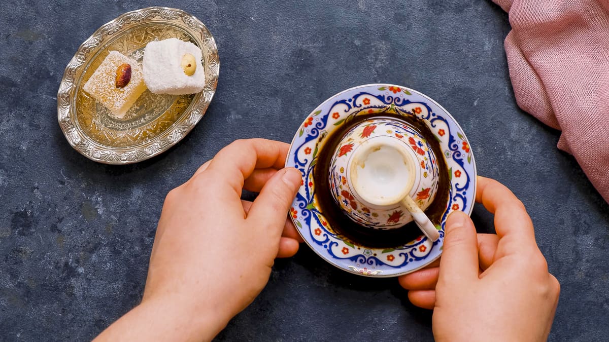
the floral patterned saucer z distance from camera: 0.431 meters
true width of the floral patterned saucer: 0.116 meters
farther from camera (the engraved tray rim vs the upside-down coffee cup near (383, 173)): The engraved tray rim
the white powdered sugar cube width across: 0.038 meters
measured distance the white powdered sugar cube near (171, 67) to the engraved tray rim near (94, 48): 0.062 meters
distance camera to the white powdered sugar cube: 0.450 meters
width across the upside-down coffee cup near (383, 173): 0.063 meters
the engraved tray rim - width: 0.092 meters
